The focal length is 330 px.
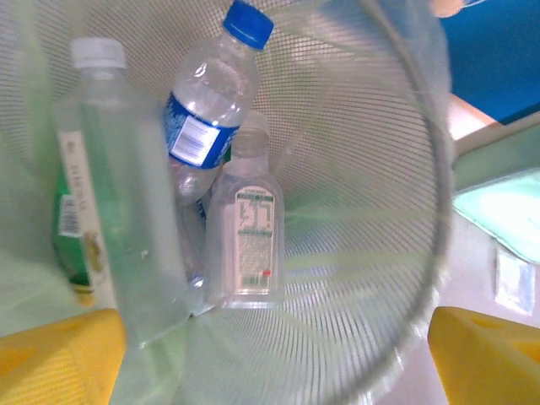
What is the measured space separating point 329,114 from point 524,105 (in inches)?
15.19

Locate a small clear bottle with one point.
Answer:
[249,227]

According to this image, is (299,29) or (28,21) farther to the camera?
(299,29)

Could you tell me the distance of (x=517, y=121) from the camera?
482 mm

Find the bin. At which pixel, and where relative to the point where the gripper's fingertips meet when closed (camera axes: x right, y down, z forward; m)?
(405,170), offset (0.079, -0.054, 0.103)

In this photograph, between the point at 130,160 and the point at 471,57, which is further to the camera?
the point at 471,57

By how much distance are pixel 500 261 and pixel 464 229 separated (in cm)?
9.6

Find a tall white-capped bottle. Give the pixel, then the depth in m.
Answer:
(117, 186), 0.205 m

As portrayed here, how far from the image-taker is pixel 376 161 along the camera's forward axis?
0.691 ft

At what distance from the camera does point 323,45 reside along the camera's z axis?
0.686ft

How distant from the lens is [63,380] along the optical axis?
0.227 ft

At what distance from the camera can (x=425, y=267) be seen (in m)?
0.168

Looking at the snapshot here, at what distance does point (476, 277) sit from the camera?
0.578 meters

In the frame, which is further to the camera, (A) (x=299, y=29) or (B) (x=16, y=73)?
(A) (x=299, y=29)

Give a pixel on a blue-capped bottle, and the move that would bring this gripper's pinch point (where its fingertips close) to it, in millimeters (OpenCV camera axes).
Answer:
[207,110], offset (-42, -94, 118)

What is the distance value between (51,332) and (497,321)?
10.7cm

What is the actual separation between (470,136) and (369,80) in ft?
1.393

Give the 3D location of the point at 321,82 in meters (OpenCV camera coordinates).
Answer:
(0.035, -0.081, 0.225)

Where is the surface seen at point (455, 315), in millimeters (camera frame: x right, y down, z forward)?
(46, 29, 82)

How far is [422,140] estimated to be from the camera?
0.194 meters

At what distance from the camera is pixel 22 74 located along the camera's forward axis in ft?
0.568
